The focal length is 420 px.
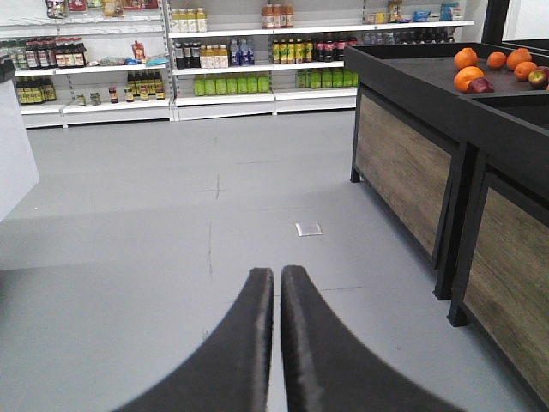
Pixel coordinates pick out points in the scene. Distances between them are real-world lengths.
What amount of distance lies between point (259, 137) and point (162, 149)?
2.487ft

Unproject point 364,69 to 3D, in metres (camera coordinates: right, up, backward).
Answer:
(0.422, 0.577, -1.989)

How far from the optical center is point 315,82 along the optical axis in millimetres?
4149

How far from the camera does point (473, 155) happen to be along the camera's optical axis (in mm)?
1248

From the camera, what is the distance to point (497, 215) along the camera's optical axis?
1.128 m

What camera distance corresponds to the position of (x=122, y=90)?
4.015 metres

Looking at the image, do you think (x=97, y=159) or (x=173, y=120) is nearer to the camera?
(x=97, y=159)

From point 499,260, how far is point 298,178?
1.581 metres

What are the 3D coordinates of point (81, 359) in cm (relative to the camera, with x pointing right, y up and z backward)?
(-61.1, -53.2, -137.0)

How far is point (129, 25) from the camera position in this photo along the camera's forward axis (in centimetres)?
390.0

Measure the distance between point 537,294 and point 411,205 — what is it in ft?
2.490

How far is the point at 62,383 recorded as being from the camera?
1287 millimetres

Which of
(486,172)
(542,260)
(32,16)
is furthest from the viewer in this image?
(32,16)

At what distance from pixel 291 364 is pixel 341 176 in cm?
258.6

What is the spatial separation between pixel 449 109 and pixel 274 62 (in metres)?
2.953

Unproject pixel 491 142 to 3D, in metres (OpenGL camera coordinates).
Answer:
(0.540, 0.125, -1.060)

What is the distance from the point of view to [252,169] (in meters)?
2.788

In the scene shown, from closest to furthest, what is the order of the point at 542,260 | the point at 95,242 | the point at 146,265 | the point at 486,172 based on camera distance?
the point at 542,260 → the point at 486,172 → the point at 146,265 → the point at 95,242

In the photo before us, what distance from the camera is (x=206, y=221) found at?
2160mm

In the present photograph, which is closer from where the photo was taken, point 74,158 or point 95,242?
point 95,242

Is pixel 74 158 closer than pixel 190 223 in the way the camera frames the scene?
No

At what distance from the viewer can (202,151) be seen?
314.7 cm

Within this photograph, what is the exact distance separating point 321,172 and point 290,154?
1.330 feet
